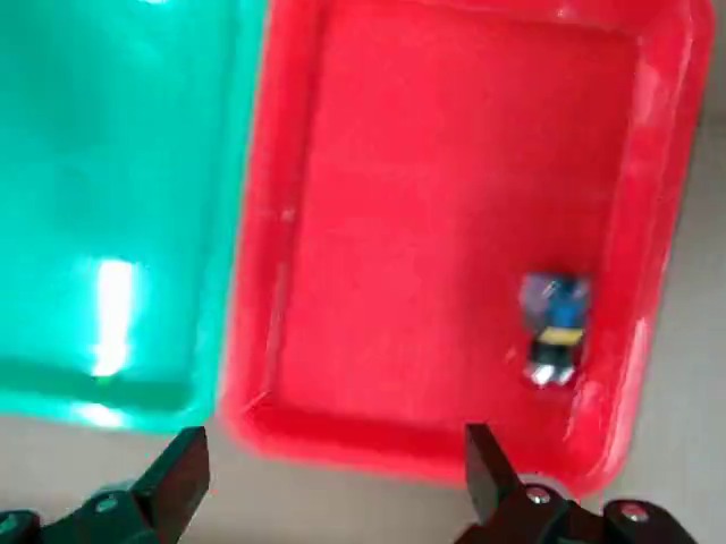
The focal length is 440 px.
### Next, the distance between the surface at (618, 218) and the red tray at (338, 436). Report lengths in inches. Roughly is fine.
Around 9 in, point to point.

### How far off is the red tray at (338, 436) from whoever took this picture, in inches? Roughly is fine.
Somewhere near 11 in.

### Give the depth of the surface at (444, 132) relative to the camera. Report lengths in inches. Roughly is fine.
Estimated at 12 in.

### At what distance from the camera does the surface at (197, 332) appear, in inches? Roughly is fine.
Looks like 12 in.

### Quick sanity check: the surface at (95, 448) more than 8 in out from the camera? Return a boolean.
true

### How far away does the surface at (89, 107) sit from the point where this was shot, in inches? Roughly is fine.
Roughly 12 in.

### Compute the depth of the surface at (537, 432) in camera coordinates. Report lengths in inches. Roughly is fine.
It's roughly 12 in from the lens.

### Camera distance of the surface at (618, 218), in inches? Roughly is fine.
12 in.

